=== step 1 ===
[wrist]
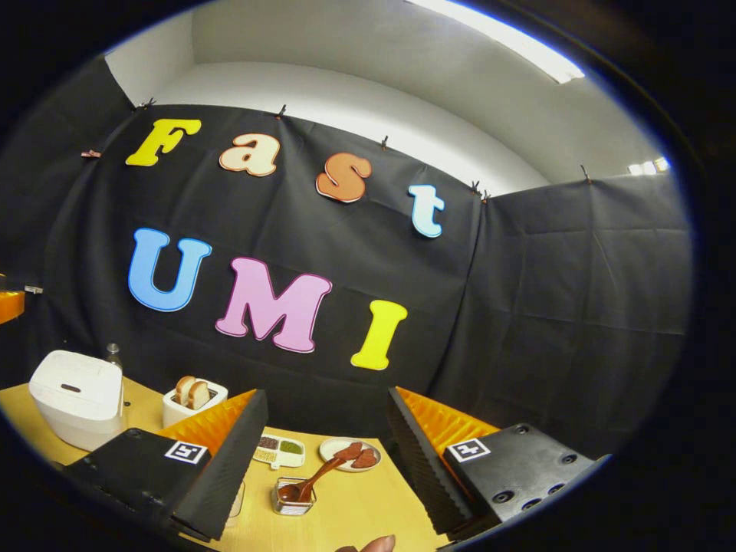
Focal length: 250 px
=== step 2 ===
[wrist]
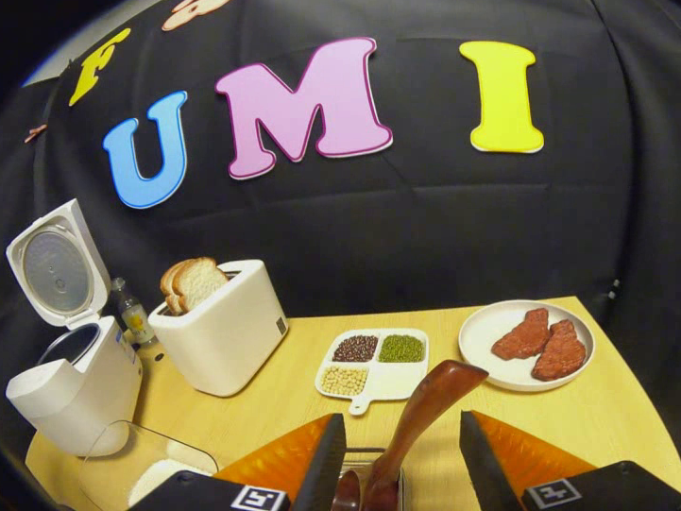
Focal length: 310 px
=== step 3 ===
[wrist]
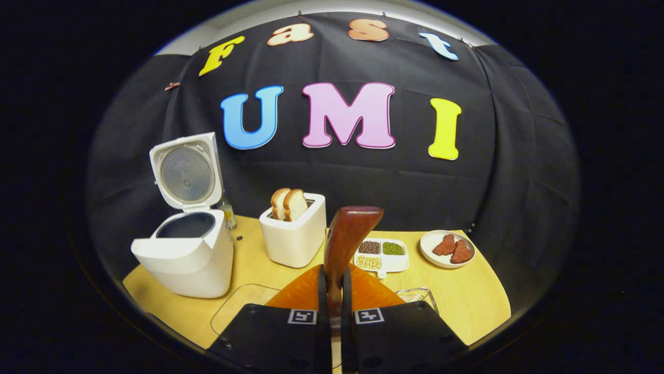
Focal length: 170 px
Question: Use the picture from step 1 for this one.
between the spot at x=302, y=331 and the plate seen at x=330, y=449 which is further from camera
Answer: It's the spot at x=302, y=331.

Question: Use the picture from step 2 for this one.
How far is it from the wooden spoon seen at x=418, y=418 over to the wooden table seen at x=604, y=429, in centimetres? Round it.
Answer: I'd say 27 cm.

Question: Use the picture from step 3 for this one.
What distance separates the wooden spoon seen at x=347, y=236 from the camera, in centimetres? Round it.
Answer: 9 cm or so.

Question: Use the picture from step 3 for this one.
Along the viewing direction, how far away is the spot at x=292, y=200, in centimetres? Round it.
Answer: The camera is 41 cm from the spot at x=292, y=200.

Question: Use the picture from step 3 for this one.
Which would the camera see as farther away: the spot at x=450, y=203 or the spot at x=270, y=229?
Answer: The spot at x=450, y=203 is further away.

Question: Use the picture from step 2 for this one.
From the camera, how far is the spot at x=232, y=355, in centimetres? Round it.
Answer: I'd estimate 41 cm.

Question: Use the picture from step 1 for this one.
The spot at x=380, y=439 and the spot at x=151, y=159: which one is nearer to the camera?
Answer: The nearer one is the spot at x=151, y=159.

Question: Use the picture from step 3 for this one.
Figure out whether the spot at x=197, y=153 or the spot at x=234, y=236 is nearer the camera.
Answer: The spot at x=197, y=153 is closer.

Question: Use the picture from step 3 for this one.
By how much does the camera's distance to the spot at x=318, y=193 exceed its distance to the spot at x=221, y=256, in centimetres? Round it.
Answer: About 41 cm.

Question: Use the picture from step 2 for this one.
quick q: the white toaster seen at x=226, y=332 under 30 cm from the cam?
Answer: no

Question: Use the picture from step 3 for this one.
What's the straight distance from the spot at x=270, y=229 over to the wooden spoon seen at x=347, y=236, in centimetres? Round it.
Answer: 32 cm or so.

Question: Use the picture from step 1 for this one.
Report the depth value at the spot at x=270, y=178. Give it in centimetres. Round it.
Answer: Close to 85 cm.

